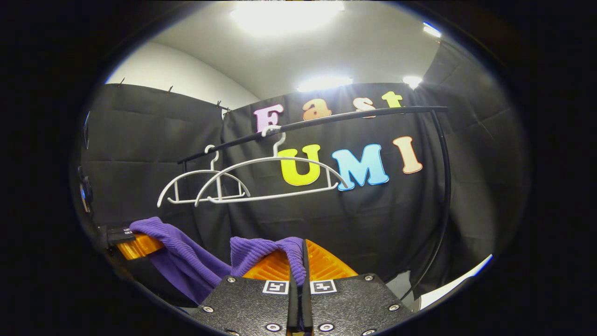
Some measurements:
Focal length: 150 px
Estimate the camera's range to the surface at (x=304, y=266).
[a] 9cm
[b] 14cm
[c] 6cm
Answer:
[a]
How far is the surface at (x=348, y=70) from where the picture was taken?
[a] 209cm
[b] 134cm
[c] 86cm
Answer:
[a]
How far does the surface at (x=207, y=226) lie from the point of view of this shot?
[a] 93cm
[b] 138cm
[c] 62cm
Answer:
[a]
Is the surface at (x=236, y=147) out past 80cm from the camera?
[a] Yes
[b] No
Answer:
[a]
